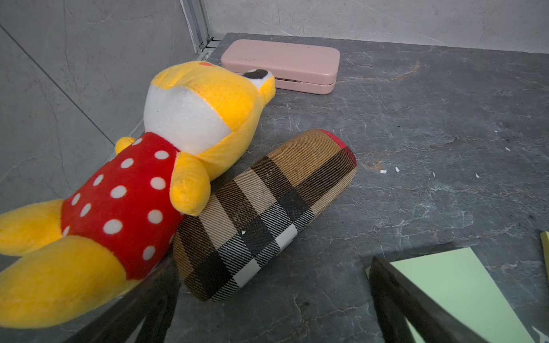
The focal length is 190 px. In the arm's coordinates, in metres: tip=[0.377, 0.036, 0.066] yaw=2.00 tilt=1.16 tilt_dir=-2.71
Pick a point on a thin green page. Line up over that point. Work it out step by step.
Thin green page: at (450, 275)
Spot straight below the gripper: (275, 290)
Gap right in the image ≈ 0.117 m
Gap up in the image ≈ 0.005 m
Image right, in the arm's axes = (cos(yaw), sin(yaw)) = (cos(2.00), sin(2.00)) = (-0.416, 0.909)
Image up, in the arm's axes = (-sin(yaw), cos(yaw)) = (-0.909, -0.416)
Move = gap right * image right + gap up * image up = 0.117 * (-0.416, 0.909) + 0.005 * (-0.909, -0.416) = (-0.053, 0.104) m
Goal = tip + move = (0.377, 0.036) + (-0.053, 0.104) = (0.324, 0.140) m
Distance to move = sqrt((-0.053)^2 + 0.104^2) = 0.117 m
Lined up to begin with (within 0.02 m)? 0.117 >= 0.02, so no
